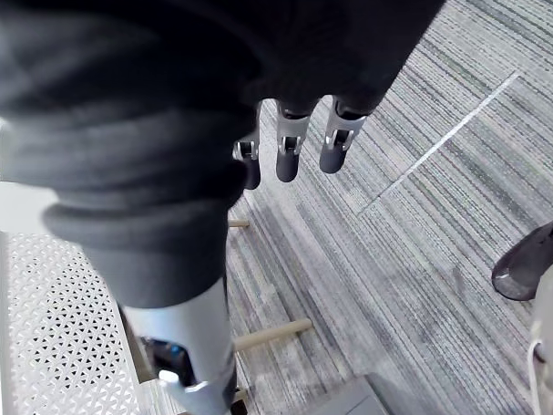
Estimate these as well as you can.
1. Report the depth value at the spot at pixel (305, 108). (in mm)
Approximately 125mm.
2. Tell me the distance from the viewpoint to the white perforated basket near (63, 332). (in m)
Approximately 0.350m.
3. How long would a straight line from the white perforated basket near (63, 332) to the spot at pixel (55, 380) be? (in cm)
Approximately 6.2cm.
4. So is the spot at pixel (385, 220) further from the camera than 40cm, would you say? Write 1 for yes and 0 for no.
1
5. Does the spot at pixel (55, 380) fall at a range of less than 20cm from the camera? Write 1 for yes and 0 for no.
0
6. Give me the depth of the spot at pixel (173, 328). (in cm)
Approximately 5.7cm.
